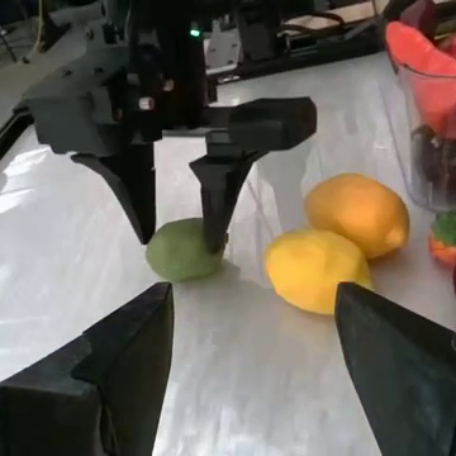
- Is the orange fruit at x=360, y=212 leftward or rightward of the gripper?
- Right.
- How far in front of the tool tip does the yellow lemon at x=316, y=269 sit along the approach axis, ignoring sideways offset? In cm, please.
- 11.2 cm.
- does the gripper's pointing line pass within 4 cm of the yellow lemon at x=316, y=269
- Nope.
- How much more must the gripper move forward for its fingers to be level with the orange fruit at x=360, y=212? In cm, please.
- 13.9 cm.
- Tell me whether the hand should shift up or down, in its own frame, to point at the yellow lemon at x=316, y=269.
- Down.
